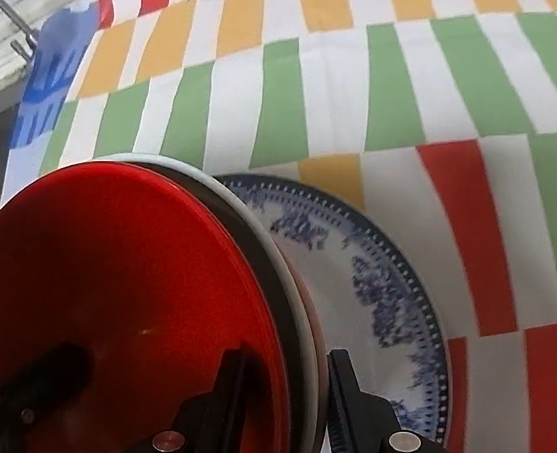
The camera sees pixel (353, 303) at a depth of 16.8 centimeters.
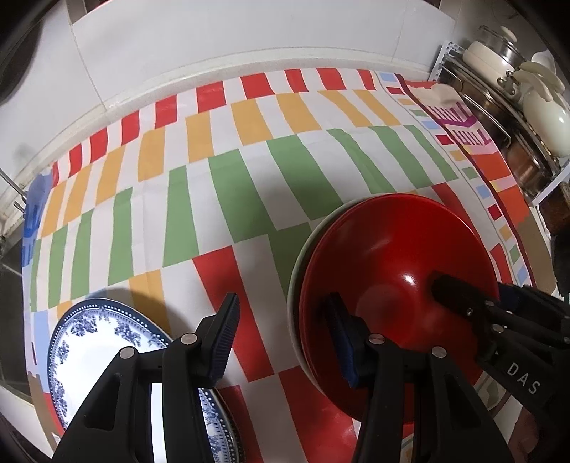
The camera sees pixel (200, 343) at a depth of 7.3 centimeters.
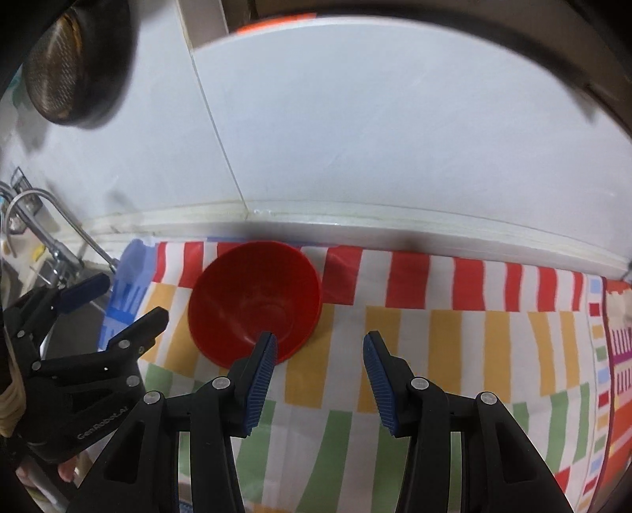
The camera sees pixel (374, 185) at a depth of 21.0 centimeters.
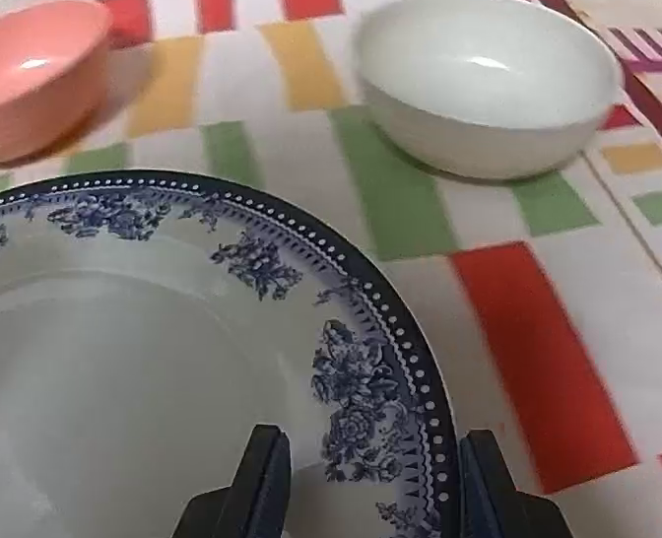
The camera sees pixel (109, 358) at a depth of 16.1 centimeters.
